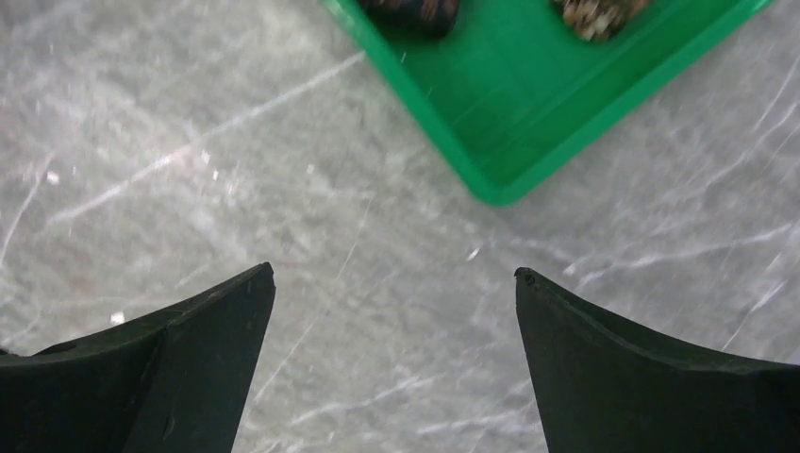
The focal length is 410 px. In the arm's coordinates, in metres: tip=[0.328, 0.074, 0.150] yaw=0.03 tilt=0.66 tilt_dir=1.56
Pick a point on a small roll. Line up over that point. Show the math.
Small roll: at (428, 21)
Where the gripper would land: (392, 208)
Offset right in the picture: about 0.020 m
Offset up in the picture: about 0.112 m
Picture right, in the arm's axes = (cos(yaw), sin(yaw)) = (cos(0.03), sin(0.03)) = (1.000, 0.030)
Picture up, in the arm's axes = (-sin(yaw), cos(yaw)) = (-0.030, 1.000)
Move = offset right * picture right + offset up * picture up = 0.020 * (1.000, 0.030) + 0.112 * (-0.030, 1.000) = (0.017, 0.113) m
Goal = tip + move = (0.328, 0.074) + (0.017, 0.113) = (0.345, 0.187) m
Length of the move = sqrt(0.017^2 + 0.113^2) = 0.114 m
Lined up before moving (within 0.02 m)? 0.114 >= 0.02, so no
